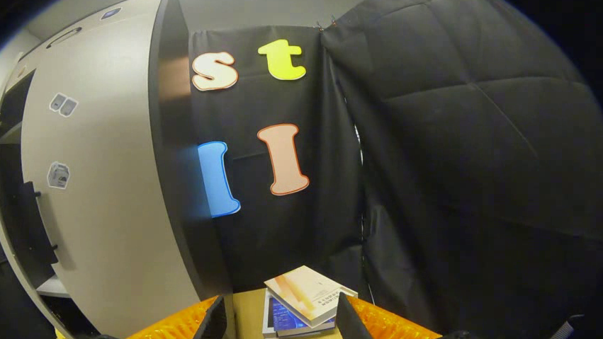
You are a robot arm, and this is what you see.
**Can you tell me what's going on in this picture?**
A wide-angle view shows a small stack of books between the gripper's orange fingers, with a pale cabinet on the left and colourful letters on black fabric behind.

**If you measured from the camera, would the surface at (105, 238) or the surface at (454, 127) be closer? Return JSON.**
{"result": "surface at (105, 238)"}

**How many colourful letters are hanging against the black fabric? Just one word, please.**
Four

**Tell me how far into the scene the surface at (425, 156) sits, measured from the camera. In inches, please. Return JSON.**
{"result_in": 22.5}

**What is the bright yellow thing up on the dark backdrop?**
A letter t

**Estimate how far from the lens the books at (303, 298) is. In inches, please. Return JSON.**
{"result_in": 19.5}

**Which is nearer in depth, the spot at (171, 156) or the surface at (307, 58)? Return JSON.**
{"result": "spot at (171, 156)"}

